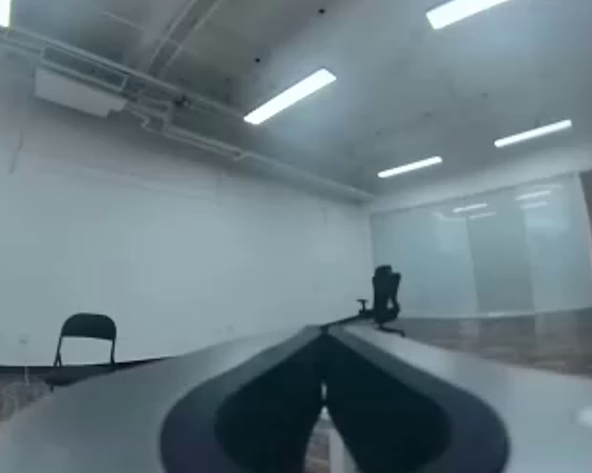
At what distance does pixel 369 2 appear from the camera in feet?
6.88

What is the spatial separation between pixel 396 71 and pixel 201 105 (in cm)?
250.6

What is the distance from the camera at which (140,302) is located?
3029 millimetres

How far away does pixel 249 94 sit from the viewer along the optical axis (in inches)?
139.40

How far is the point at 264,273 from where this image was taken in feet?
14.13

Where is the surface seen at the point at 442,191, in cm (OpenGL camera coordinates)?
(280.2, 80.8, -506.7)

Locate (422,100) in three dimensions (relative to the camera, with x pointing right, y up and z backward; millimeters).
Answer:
(1920, 2025, -3765)

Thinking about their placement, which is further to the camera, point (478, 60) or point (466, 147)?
point (466, 147)

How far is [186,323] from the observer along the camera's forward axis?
3391mm

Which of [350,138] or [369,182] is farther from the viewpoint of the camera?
[369,182]

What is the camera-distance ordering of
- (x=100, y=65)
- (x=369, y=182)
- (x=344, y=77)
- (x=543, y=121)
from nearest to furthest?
(x=100, y=65), (x=344, y=77), (x=543, y=121), (x=369, y=182)

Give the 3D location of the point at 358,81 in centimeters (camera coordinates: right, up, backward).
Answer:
(80.9, 202.8, -334.9)

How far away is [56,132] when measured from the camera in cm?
240.3

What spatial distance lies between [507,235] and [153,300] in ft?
17.49

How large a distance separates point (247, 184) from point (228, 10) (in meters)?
2.47

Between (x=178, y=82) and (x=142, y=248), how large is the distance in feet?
6.74

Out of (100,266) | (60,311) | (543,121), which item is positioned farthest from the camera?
(543,121)

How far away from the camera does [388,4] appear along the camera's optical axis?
2108 millimetres

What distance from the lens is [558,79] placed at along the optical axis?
2.84 m

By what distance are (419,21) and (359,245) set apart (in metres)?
4.50

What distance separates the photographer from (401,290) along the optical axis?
5.51 metres

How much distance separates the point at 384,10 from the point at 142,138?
3064 millimetres

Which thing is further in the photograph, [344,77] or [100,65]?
[344,77]
